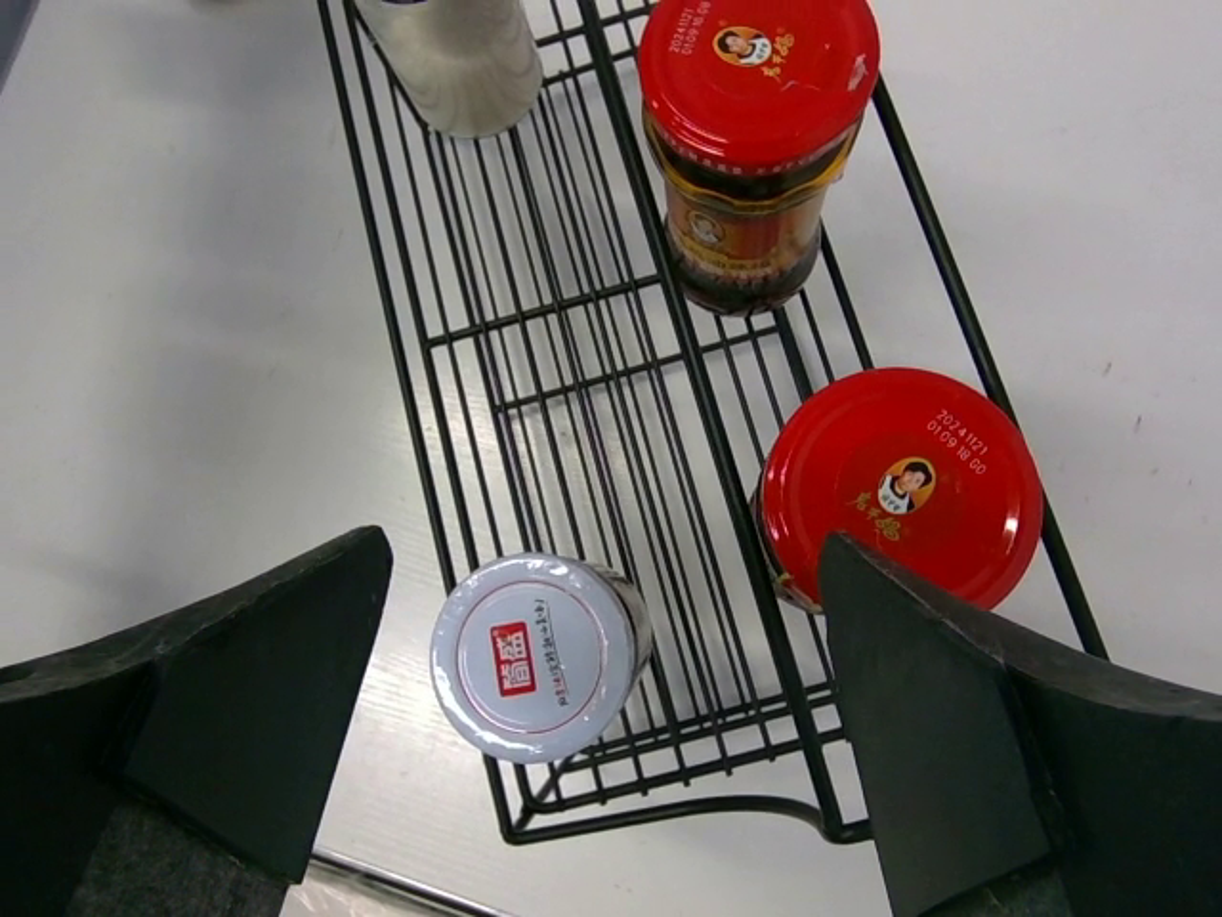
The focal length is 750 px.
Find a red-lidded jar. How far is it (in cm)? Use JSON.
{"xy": [902, 459], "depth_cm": 18.2}
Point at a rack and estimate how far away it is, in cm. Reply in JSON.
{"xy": [596, 419], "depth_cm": 47.0}
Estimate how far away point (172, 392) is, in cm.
50.8
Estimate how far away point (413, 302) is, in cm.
35.7
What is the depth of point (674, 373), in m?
0.47
